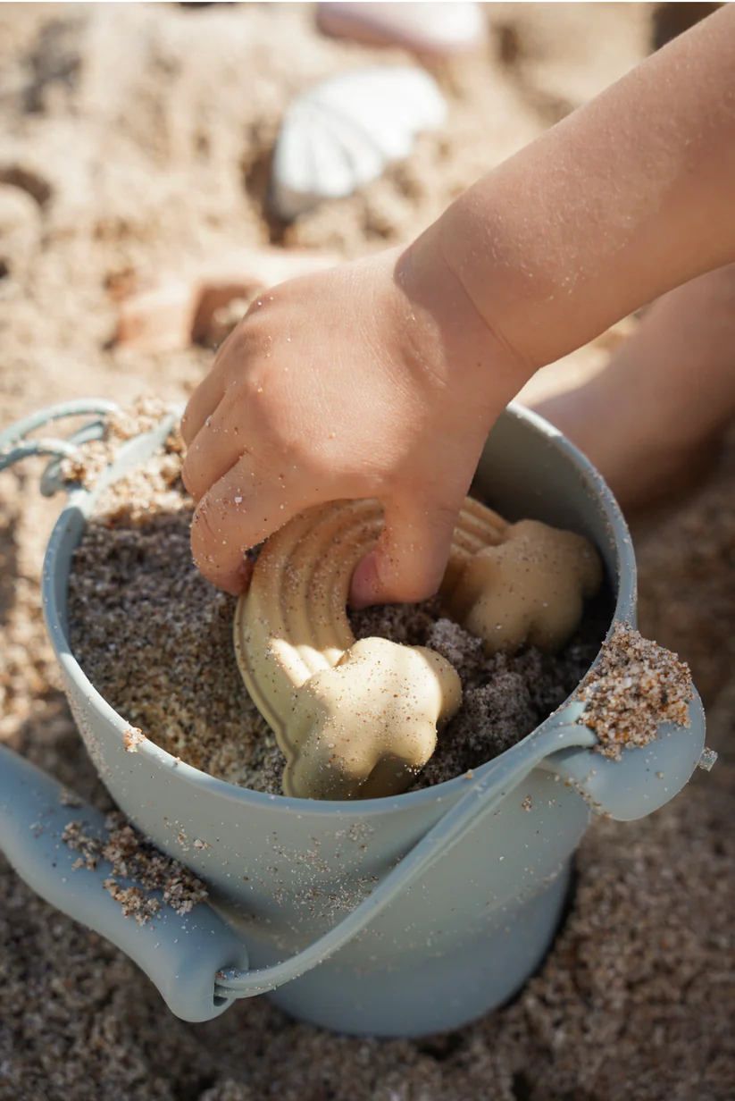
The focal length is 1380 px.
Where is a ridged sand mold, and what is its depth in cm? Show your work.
Pixel: (383, 679)
Edges: (261, 710), (581, 537)
Size in pixels = √((581 - 261)² + (710 - 537)²) = 364 px
Actual size ≈ 8.6 cm
Depth = focal length · actual size / size in pixels = 1380 · 8.6 / 364 = 32.6 cm
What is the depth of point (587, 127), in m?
0.297
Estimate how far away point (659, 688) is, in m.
0.286
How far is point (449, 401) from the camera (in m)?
0.310
